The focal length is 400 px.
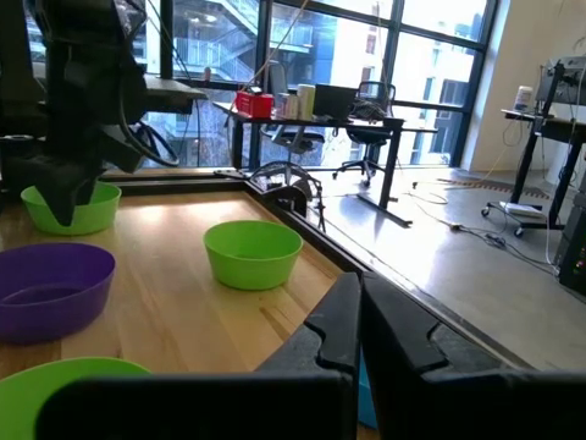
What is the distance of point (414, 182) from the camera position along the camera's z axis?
461.5 cm

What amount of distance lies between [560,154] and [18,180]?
519.4 cm

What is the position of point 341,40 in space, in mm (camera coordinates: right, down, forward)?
(498, -1832, 4011)

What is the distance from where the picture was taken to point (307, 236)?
61.7cm

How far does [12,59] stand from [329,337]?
69.1cm

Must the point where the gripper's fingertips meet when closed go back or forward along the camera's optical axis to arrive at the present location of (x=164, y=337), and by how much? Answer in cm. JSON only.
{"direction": "forward", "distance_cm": 26.2}

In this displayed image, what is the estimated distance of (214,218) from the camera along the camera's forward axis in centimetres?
65.9

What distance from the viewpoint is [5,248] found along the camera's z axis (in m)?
0.500

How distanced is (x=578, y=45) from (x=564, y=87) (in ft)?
7.593

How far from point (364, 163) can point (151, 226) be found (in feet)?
12.881

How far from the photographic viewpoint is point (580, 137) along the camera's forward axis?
286.5cm

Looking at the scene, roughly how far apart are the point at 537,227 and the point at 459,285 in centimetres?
147.6

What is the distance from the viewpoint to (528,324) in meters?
2.010

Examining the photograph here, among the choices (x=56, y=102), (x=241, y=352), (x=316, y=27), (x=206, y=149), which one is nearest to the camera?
(x=241, y=352)

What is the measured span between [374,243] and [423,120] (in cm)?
273.9

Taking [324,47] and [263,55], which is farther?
[324,47]

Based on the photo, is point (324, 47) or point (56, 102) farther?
point (324, 47)

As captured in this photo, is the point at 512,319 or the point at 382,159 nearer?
the point at 512,319

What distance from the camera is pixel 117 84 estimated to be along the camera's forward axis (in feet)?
1.355

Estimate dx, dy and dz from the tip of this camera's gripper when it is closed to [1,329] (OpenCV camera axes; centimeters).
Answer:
(-25.1, 6.9, 22.4)

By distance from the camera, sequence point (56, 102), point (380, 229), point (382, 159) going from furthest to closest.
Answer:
point (382, 159) → point (380, 229) → point (56, 102)

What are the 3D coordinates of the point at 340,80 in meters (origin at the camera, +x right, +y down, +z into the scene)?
(0.502, -1.476, 4.145)

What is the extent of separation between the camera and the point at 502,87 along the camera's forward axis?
472.6cm

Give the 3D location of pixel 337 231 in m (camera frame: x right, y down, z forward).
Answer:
(0.344, 0.088, 2.996)

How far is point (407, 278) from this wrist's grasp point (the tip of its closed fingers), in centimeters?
241.3

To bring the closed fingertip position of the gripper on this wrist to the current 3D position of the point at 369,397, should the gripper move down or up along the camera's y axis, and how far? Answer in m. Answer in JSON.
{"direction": "down", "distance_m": 0.116}

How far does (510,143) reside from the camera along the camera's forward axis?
16.709 feet
